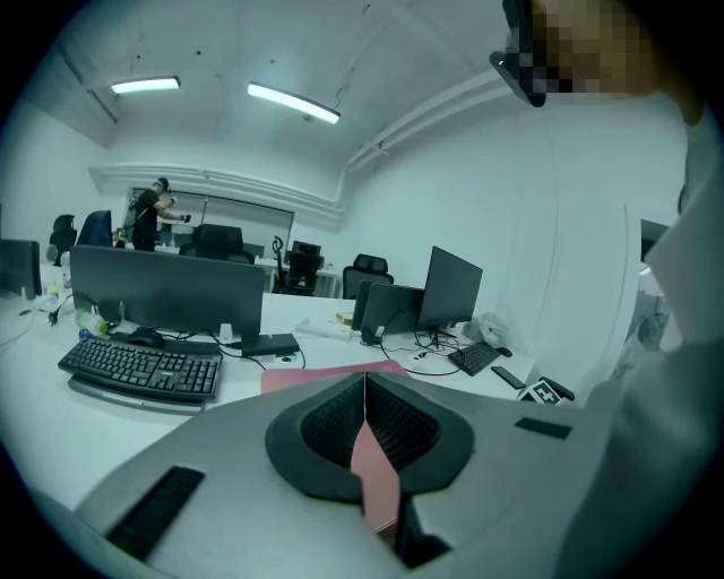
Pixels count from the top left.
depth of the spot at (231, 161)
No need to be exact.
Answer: About 211 centimetres.
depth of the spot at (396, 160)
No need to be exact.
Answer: About 225 centimetres.
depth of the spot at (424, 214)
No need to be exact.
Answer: About 176 centimetres.
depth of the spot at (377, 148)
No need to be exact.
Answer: About 202 centimetres.
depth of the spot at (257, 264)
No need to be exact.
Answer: About 250 centimetres.
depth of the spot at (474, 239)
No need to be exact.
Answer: About 128 centimetres.
